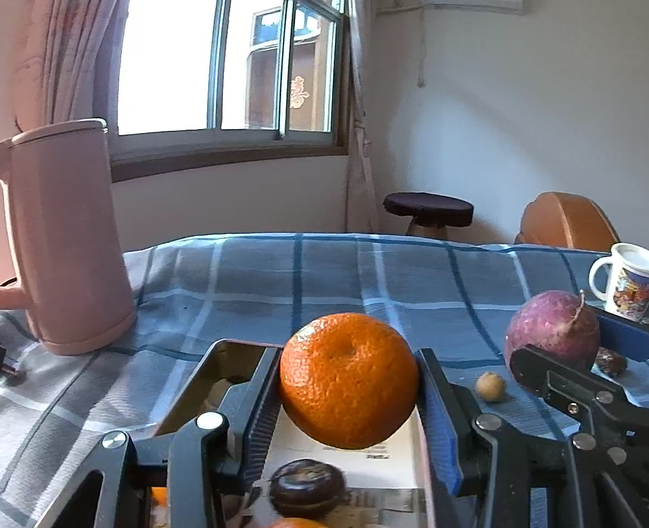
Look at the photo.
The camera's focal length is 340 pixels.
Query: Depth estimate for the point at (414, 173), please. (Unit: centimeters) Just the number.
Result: 254.1
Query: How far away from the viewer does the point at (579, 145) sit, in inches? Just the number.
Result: 71.5
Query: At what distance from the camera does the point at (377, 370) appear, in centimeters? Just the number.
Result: 9.4
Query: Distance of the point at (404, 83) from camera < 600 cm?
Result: yes
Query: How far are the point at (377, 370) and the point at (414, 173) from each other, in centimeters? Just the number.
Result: 265.1
